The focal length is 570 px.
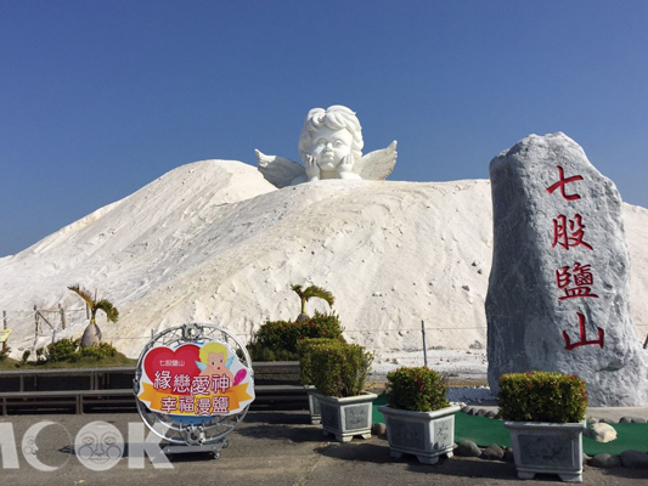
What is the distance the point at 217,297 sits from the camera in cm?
2196

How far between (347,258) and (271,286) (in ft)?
12.1

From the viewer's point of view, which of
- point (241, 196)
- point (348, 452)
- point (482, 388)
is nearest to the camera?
point (348, 452)

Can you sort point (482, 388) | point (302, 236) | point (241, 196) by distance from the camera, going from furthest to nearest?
point (241, 196), point (302, 236), point (482, 388)

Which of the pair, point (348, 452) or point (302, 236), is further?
point (302, 236)

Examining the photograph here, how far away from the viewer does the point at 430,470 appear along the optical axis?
6.38 metres

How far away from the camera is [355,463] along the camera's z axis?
6.75 m

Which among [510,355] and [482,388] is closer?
[510,355]

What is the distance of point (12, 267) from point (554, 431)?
42665mm

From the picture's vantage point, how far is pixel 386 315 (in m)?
21.0

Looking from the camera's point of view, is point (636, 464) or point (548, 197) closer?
point (636, 464)

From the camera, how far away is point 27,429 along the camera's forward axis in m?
8.77

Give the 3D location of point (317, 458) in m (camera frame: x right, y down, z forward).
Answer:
(-0.08, 2.68, 7.01)

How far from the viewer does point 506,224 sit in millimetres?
9941

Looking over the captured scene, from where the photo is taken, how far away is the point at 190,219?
38950 millimetres

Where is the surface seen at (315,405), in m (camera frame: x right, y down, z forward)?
(-0.14, 2.60, 9.04)

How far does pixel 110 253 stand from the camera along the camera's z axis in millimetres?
39975

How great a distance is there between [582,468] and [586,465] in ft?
0.68

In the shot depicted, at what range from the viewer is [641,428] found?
787cm

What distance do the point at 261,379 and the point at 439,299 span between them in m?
12.8

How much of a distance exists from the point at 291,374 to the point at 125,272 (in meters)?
24.6

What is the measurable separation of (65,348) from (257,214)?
21.2m

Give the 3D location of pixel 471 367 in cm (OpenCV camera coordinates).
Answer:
(405, 343, 1569)
